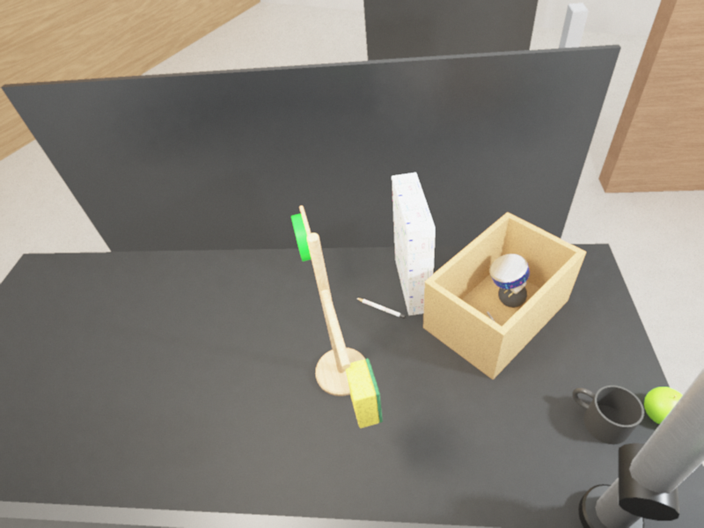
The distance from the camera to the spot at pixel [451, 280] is 107.2 centimeters.
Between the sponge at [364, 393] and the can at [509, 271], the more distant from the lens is the can.
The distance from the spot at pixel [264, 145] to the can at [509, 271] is 86.0 centimeters.
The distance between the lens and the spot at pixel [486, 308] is 114.9 centimeters.
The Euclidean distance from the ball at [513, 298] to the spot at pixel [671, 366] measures 96.8 centimeters.
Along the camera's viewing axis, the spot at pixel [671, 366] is 165.1 centimeters out.
